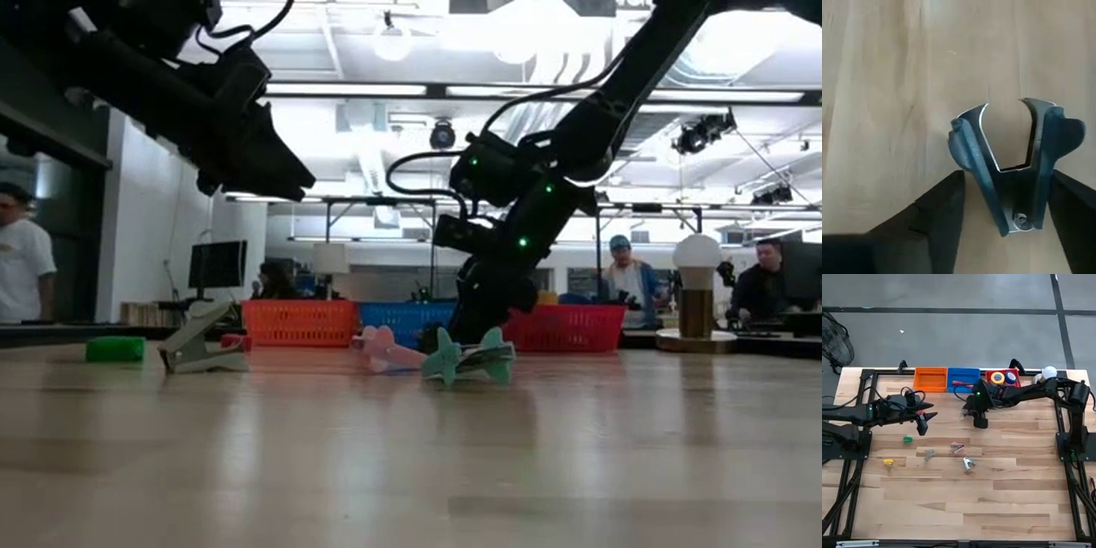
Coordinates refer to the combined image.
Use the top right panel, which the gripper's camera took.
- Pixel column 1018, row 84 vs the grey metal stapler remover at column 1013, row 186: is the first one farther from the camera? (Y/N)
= Y
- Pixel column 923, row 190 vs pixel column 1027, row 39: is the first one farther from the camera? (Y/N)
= N
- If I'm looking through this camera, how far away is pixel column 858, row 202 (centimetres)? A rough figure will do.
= 11
